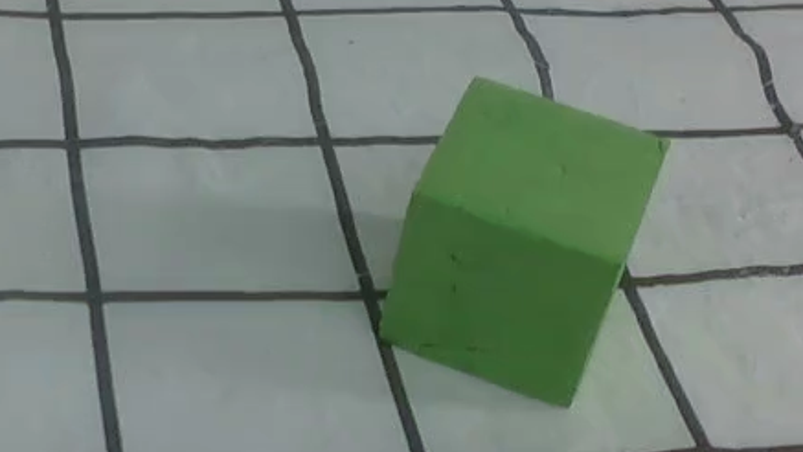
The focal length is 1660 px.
the depth at the green cube? No need to be exact. Don't use digits.
Twenty-six centimetres.
Grasp planning: width of the green cube? No need to be exact. Don't use digits.
Three centimetres.
